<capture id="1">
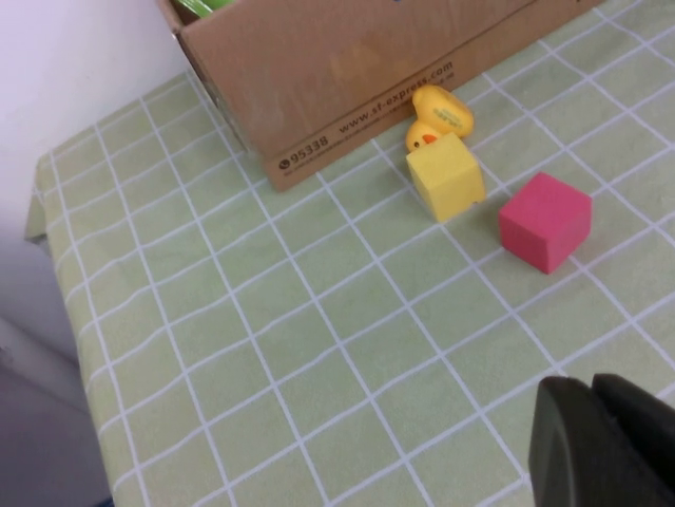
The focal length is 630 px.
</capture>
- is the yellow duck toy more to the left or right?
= right
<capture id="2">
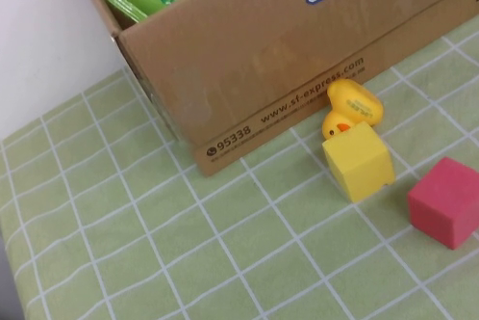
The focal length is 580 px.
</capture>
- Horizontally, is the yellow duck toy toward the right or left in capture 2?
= right
